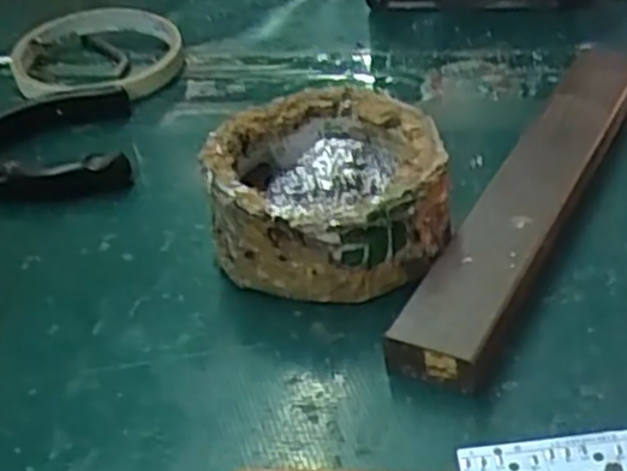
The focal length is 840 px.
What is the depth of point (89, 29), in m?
0.425
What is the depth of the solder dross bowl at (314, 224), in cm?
30.3
